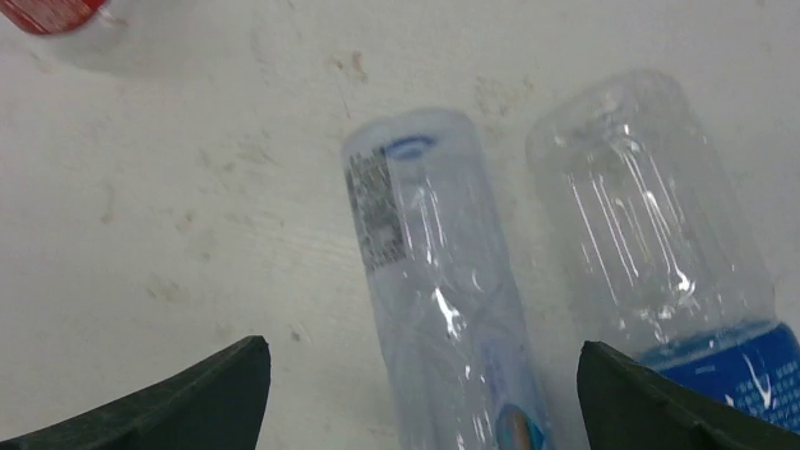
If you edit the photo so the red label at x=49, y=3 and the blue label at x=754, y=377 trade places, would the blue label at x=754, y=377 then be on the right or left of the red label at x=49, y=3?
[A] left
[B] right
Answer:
[A] left
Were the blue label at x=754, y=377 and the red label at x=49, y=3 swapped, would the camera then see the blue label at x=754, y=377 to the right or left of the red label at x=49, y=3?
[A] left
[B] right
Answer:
[A] left
